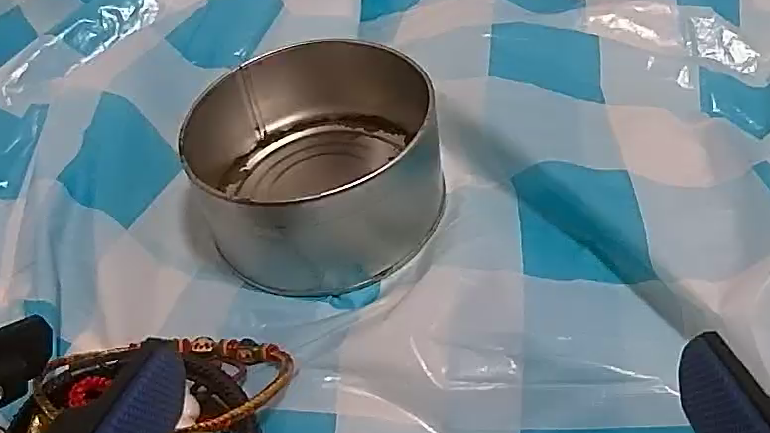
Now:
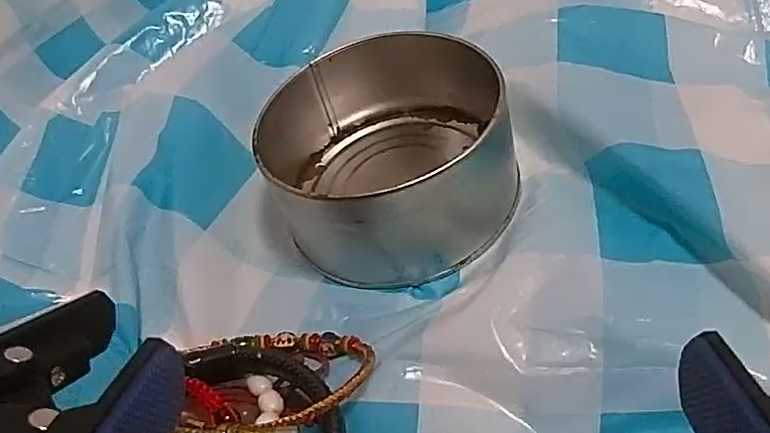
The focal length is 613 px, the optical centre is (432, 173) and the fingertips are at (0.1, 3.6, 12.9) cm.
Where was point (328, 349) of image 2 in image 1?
[246, 355]
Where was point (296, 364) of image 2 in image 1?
[213, 370]
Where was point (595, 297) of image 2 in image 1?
[516, 313]
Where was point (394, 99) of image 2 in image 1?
[322, 106]
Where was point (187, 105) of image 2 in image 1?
[114, 102]
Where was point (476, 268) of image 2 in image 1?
[397, 280]
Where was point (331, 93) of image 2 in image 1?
[260, 97]
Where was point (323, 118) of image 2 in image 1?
[250, 122]
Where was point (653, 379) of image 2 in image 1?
[574, 397]
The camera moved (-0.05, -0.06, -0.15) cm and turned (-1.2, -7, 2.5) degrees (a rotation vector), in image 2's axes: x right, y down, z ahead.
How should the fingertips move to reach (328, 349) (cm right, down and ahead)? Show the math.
Match in image 1: (246, 355)
Lens distortion: too large to triangulate
Depth ~ 20.1 cm
Right of the camera ~ -3.6 cm
Down from the camera ~ 6.0 cm
From the fingertips = (right, down, depth) - fingertips = (-3.6, 6.0, 20.1) - (0.1, 3.6, 12.9) = (-3.7, 2.4, 7.2) cm
Between the fingers? no
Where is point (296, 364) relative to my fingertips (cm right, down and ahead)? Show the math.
Match in image 1: (213, 370)
Lens distortion: too large to triangulate
Depth ~ 17.7 cm
Right of the camera ~ -4.2 cm
Down from the camera ~ 5.8 cm
From the fingertips = (right, down, depth) - fingertips = (-4.2, 5.8, 17.7) - (0.1, 3.6, 12.9) = (-4.3, 2.2, 4.8) cm
Between the fingers? no
